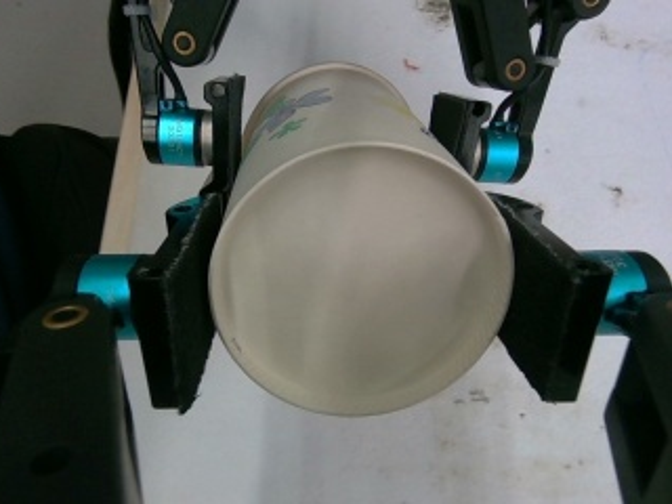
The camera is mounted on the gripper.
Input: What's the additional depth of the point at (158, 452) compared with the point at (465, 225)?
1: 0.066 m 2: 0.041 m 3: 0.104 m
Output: 3
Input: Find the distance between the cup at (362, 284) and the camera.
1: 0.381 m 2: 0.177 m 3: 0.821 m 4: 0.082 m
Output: 4
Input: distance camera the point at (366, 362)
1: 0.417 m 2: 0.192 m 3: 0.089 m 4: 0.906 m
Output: 3
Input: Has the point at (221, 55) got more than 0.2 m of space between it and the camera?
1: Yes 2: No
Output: 1
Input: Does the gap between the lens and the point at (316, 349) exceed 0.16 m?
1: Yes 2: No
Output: 2
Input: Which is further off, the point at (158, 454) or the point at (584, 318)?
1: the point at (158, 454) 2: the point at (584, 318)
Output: 1
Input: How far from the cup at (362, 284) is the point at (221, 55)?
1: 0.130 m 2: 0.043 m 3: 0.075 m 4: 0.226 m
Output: 4
